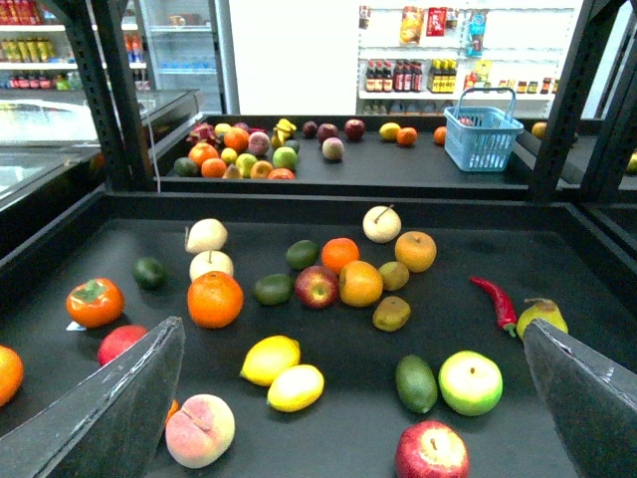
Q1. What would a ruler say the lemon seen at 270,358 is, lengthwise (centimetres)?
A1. Approximately 9.3 centimetres.

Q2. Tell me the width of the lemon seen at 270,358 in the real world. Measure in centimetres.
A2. Approximately 6.1 centimetres.

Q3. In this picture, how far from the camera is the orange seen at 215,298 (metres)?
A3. Approximately 0.662 metres.

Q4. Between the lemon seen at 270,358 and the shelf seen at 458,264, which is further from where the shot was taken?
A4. The shelf.

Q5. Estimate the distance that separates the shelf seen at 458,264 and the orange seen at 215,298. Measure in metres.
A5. Approximately 0.526 metres.

